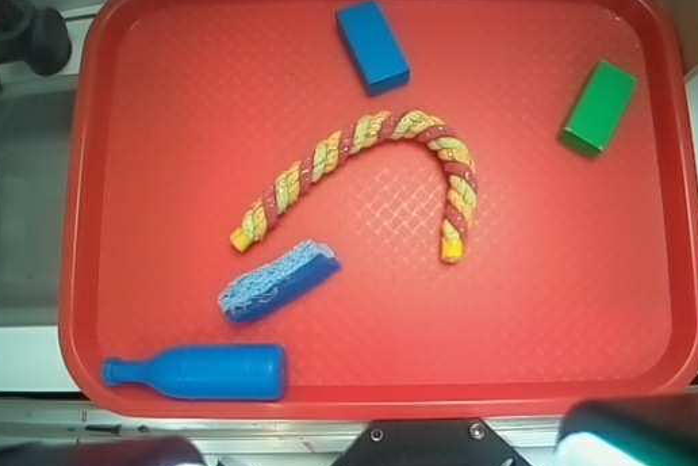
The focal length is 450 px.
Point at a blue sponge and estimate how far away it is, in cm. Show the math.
Pixel: (279, 279)
Opposite edges: (224, 312), (331, 252)
Size in pixels = √((331 − 224)² + (312 − 252)²) = 123 px
Actual size ≈ 7.1 cm
Distance from the camera = focal length × actual size / size in pixels = 450 × 7.1 / 123 = 26.0 cm
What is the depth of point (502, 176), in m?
0.294
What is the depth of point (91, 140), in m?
0.278
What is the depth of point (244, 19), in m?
0.302
